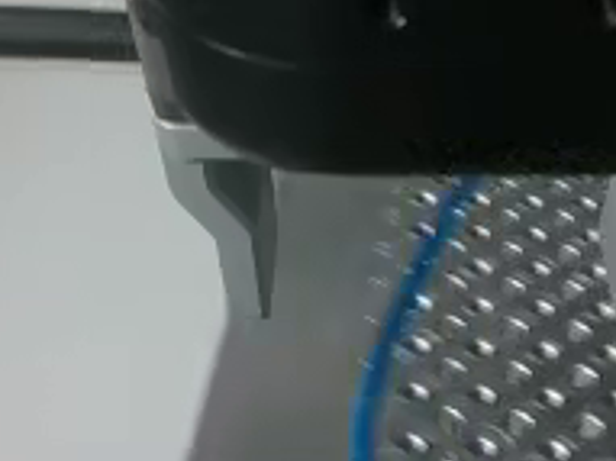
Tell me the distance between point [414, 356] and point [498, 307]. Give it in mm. Roughly 36 mm in a straight line.
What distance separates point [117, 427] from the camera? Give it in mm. Roughly 319 mm.
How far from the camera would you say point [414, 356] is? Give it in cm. 30 cm or so.
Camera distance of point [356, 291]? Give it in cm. It's 33 cm away.
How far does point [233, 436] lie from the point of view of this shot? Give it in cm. Point [233, 436] sits about 28 cm away.
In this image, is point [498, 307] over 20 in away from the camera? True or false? False.
